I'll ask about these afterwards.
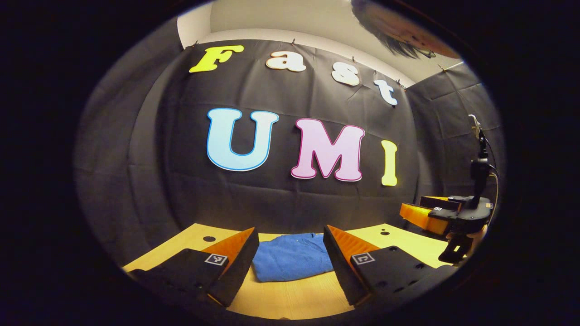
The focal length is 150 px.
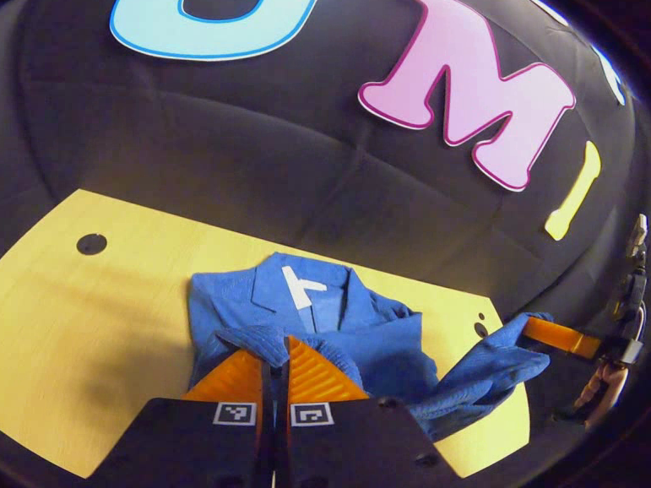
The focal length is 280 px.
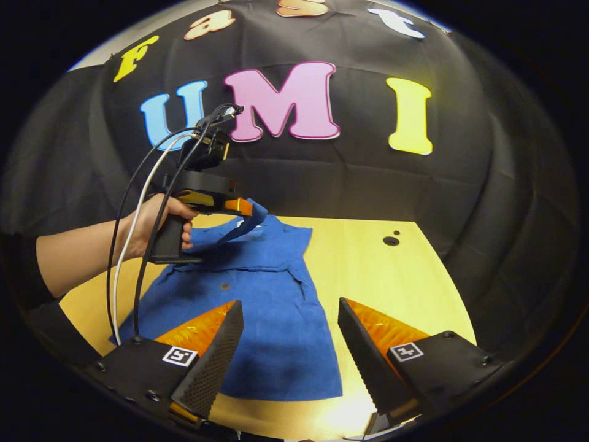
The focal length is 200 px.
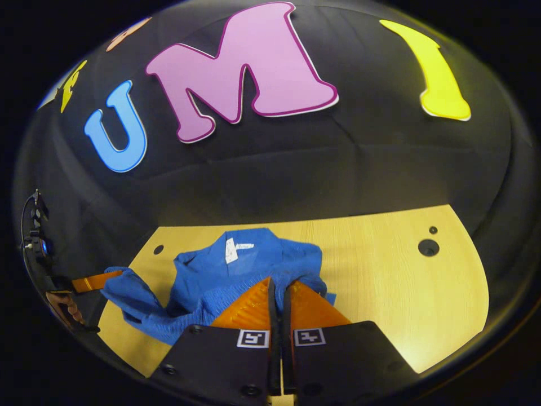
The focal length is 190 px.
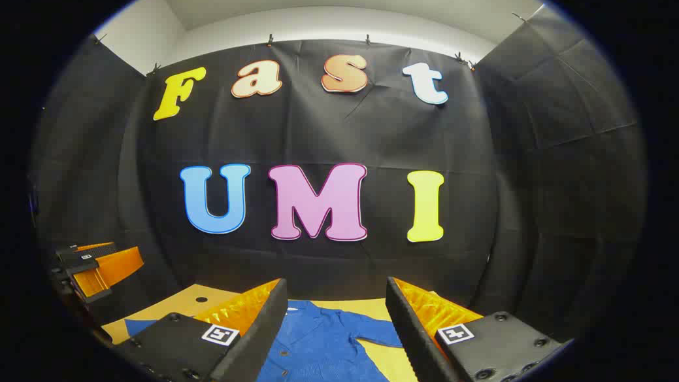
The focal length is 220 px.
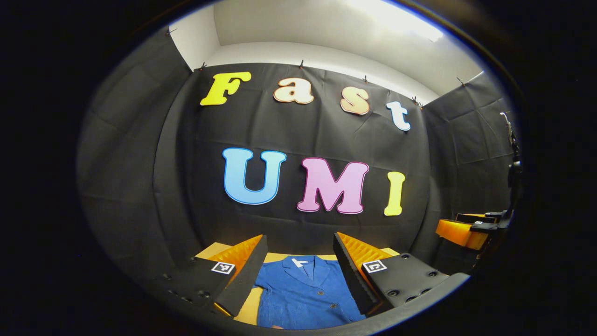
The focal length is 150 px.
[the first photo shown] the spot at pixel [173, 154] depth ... 541 mm
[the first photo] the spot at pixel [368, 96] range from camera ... 674 mm
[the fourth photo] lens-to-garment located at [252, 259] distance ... 409 mm
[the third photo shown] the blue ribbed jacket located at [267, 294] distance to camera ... 361 mm
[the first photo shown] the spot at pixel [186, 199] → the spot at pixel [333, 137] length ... 798 mm
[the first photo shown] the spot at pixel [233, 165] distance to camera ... 580 mm
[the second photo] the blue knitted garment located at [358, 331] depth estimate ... 386 mm
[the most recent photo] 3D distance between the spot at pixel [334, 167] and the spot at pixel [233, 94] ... 765 mm
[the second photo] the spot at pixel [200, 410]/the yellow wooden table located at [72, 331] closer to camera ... the spot at pixel [200, 410]
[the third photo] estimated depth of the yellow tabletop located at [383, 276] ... 413 mm
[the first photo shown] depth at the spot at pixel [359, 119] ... 663 mm
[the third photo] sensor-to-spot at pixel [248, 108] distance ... 511 mm
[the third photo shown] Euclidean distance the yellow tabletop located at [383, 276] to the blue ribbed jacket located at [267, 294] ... 271 mm
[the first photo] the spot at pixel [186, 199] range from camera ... 561 mm
